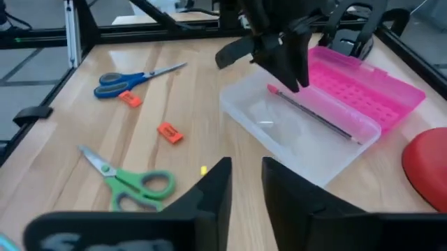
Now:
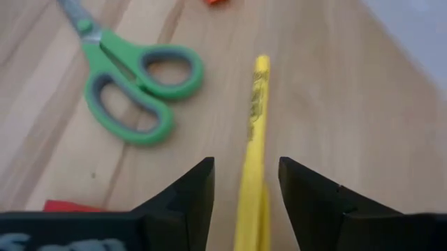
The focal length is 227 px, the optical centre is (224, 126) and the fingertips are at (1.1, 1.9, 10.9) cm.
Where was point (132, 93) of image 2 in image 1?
[139, 199]
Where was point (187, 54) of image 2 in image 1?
[165, 173]
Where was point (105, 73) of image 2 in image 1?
[122, 192]
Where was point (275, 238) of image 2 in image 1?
out of view
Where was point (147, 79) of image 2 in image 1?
[146, 190]
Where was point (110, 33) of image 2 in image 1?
[120, 169]
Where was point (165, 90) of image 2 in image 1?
[157, 194]
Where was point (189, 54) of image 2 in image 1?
[166, 173]
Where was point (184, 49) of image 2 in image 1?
[163, 171]
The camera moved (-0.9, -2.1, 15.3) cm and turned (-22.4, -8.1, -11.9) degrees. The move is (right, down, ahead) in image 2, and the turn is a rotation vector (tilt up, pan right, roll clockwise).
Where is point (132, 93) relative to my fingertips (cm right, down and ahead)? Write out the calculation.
In image 1: (139, 199)
Lens distortion: small
With the camera's turn undone = (139, 199) rotated by (22.4, 8.1, 11.9) degrees = (173, 93)
Shift in x = 173 - 132 = 41 px
Pixels from centre = 173 - 224 = -51 px
Depth = (focal length * move right - pixels from centre * move ahead) / shift = (227 * (-0.9) - (-51) * 15.3) / 41 = (-204.3 - (-780.3)) / 41 = 576 / 41 = 14.0 cm
Right of the camera = (x - centre x) * depth / focal length = (132 - 224) * 14.0 / 227 = -5.7 cm
Down from the camera = (y - centre y) * depth / focal length = (93 - 126) * 14.0 / 227 = -2.0 cm
Offset = (right, down, depth) - fingertips = (-5.7, -2.0, 14.0) - (1.1, 1.9, 10.9) = (-6.8, -3.9, 3.1) cm
Is that point where the fingertips would close? no
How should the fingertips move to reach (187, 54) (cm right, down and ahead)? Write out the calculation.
In image 1: (165, 173)
Lens distortion: small
With the camera's turn undone = (165, 173) rotated by (22.4, 8.1, 11.9) degrees = (199, 74)
Shift in y = 74 - 54 = 20 px
Pixels from centre = 74 - 126 = -52 px
Depth = (focal length * move down - pixels from centre * move ahead) / shift = (227 * (-2.1) - (-52) * 15.3) / 20 = (-476.7 - (-795.6)) / 20 = 318.9 / 20 = 15.9 cm
Right of the camera = (x - centre x) * depth / focal length = (187 - 224) * 15.9 / 227 = -2.6 cm
Down from the camera = (y - centre y) * depth / focal length = (54 - 126) * 15.9 / 227 = -5.0 cm
Offset = (right, down, depth) - fingertips = (-2.6, -5.0, 15.9) - (1.1, 1.9, 10.9) = (-3.7, -6.9, 5.0) cm
Is that point where the fingertips would close? no
